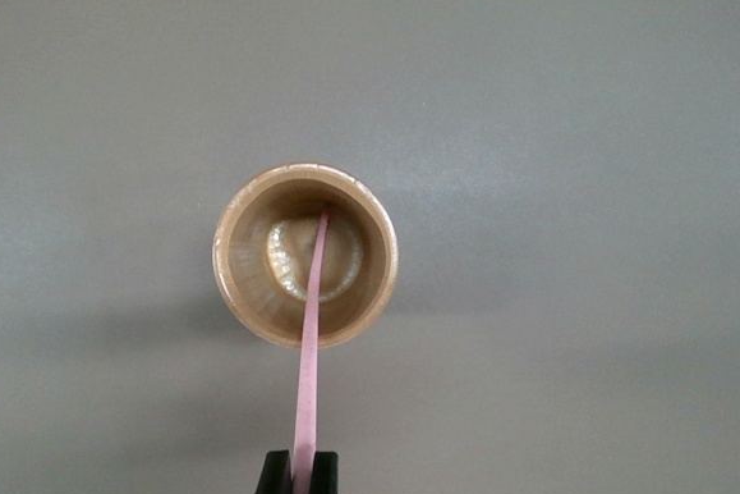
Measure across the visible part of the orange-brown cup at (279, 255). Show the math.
True size ~ 8.2 cm
Edge pixels: (212, 255), (396, 255)
Apparent size = 396 - 212 = 184 px
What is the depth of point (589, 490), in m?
0.363
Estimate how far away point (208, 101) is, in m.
0.334
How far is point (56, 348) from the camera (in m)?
0.353
